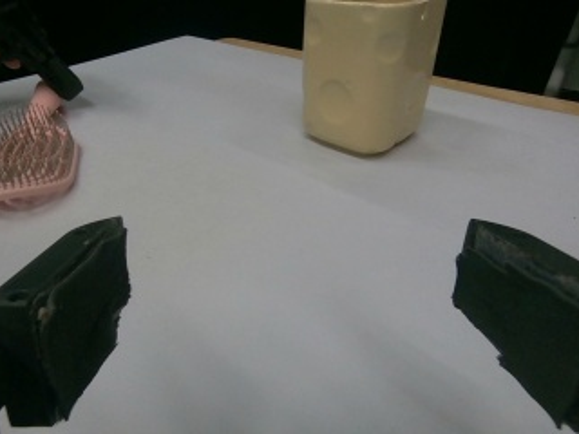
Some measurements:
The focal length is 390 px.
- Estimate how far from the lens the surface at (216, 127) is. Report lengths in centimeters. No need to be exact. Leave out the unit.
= 37
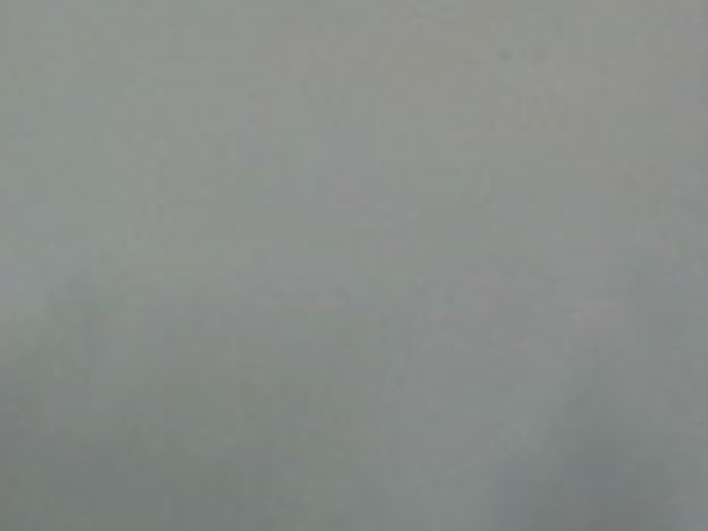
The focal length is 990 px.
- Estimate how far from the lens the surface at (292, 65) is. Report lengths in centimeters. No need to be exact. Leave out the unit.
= 21
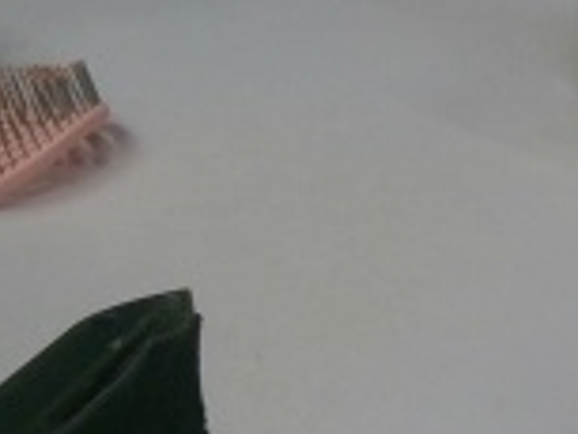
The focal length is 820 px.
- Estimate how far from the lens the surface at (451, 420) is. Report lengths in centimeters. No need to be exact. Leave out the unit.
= 20
